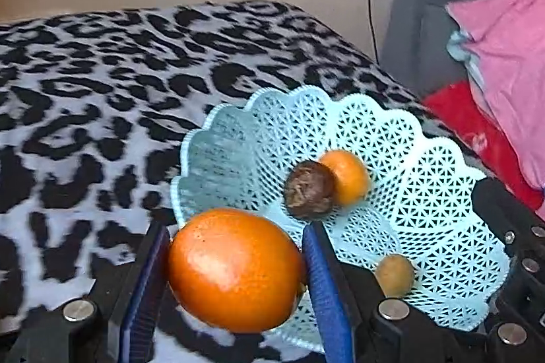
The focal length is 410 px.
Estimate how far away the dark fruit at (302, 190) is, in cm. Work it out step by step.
Physical span ≈ 3.6 cm
Endpoints: (284, 190), (335, 190)
Apparent span = 335 - 284 = 51 px
Distance from the camera = focal length × physical span / apparent span = 410 × 3.6 / 51 = 28.9 cm
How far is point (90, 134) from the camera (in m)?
0.319
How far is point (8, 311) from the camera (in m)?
0.195
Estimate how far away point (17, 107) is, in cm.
33.7
